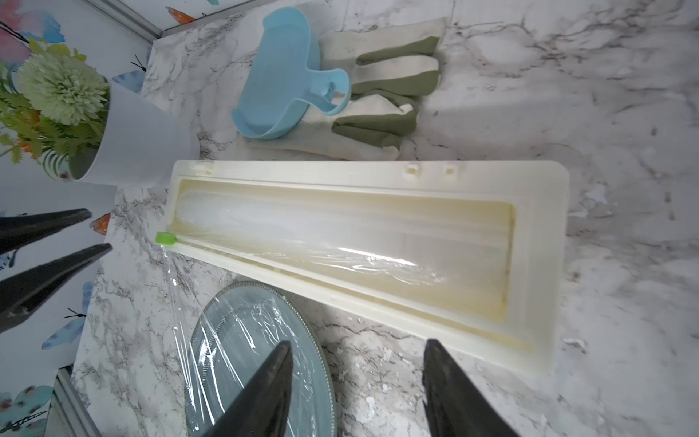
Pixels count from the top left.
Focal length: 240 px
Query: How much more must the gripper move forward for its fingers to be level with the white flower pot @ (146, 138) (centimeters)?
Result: 25.6 cm
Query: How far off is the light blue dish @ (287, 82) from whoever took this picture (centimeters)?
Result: 29.3 cm
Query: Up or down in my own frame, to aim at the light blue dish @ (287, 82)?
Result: up
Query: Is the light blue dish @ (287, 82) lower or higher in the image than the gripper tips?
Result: higher
